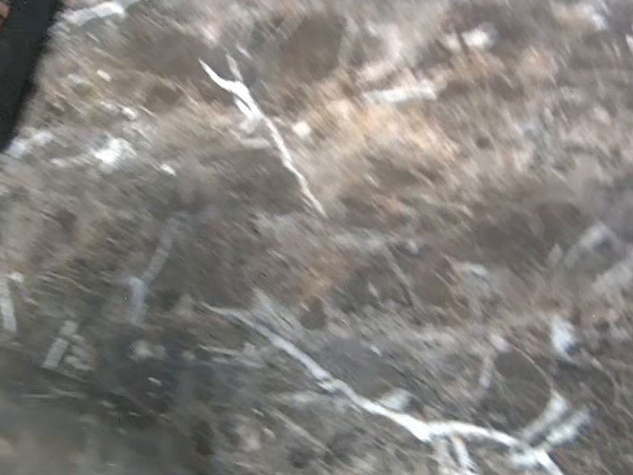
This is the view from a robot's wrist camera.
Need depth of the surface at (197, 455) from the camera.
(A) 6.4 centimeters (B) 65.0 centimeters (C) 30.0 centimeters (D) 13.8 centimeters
(C) 30.0 centimeters

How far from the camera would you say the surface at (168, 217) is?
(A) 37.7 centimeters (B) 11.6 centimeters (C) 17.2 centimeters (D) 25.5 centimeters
(A) 37.7 centimeters

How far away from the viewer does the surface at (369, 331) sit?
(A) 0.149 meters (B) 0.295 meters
(B) 0.295 meters

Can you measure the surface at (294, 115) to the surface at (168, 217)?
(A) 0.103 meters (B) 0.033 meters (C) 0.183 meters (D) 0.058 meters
(A) 0.103 meters

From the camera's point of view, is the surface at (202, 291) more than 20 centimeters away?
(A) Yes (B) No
(A) Yes

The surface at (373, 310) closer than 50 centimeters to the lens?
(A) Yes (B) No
(A) Yes

